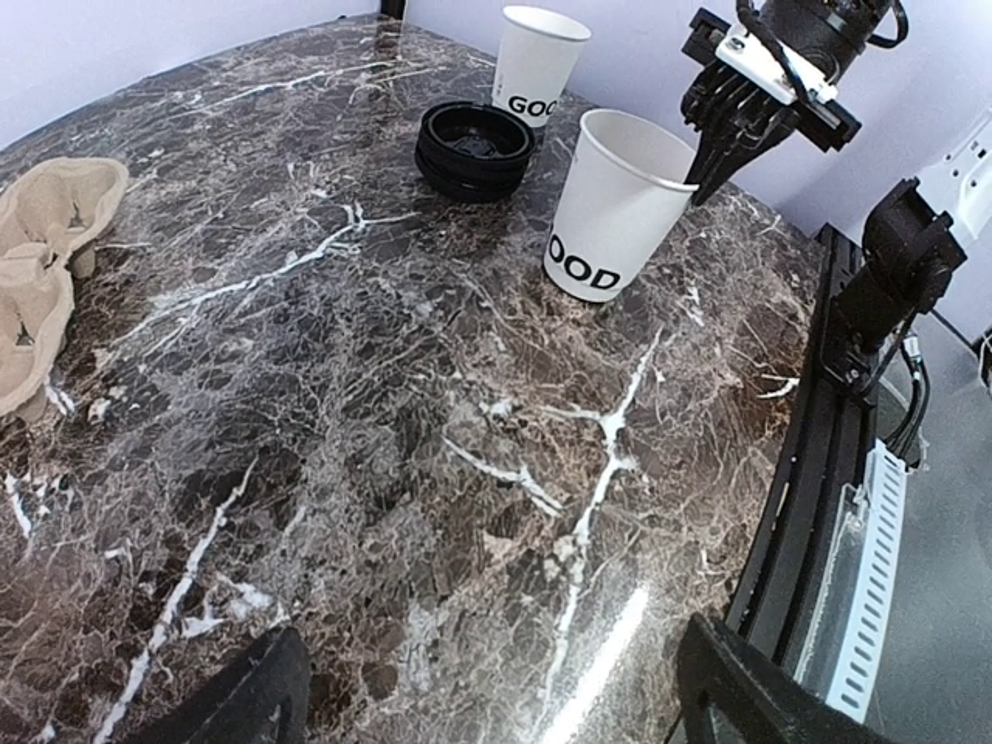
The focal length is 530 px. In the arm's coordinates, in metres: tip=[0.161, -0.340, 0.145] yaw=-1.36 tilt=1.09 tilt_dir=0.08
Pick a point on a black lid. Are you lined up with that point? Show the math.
Black lid: pixel (473, 146)
Spot straight below the gripper: (419, 692)
Error right in the picture ≈ 0.014 m
Error up in the picture ≈ 0.368 m
Picture right, in the arm's axes = (cos(yaw), sin(yaw)) = (cos(-1.36), sin(-1.36)) = (0.209, -0.978)
Picture up, in the arm's axes = (-sin(yaw), cos(yaw)) = (0.978, 0.209)
Move = error right × picture right + error up × picture up = 0.014 × (0.209, -0.978) + 0.368 × (0.978, 0.209) = (0.363, 0.063) m
Goal = tip + move = (0.161, -0.340) + (0.363, 0.063) = (0.524, -0.277) m
Distance to move = √(0.363² + 0.063²) = 0.368 m
Lined up (within 0.02 m)? 0.368 ≥ 0.02, so no
